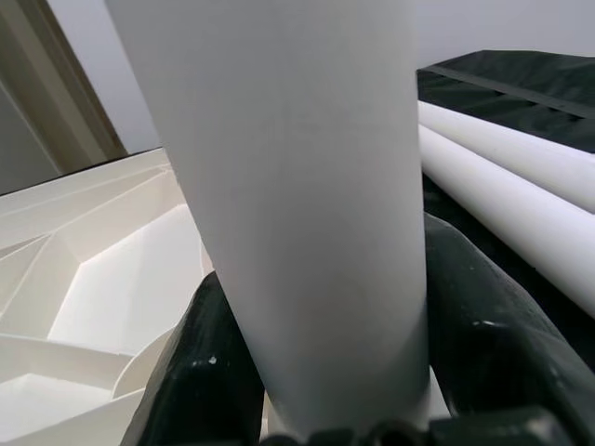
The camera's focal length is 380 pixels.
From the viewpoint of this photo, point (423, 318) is 0.063 meters away.
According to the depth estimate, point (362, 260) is 0.054 meters from the camera.
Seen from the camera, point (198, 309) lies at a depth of 0.067 meters.
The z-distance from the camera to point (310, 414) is 0.067 meters.
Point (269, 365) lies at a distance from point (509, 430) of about 0.037 meters.
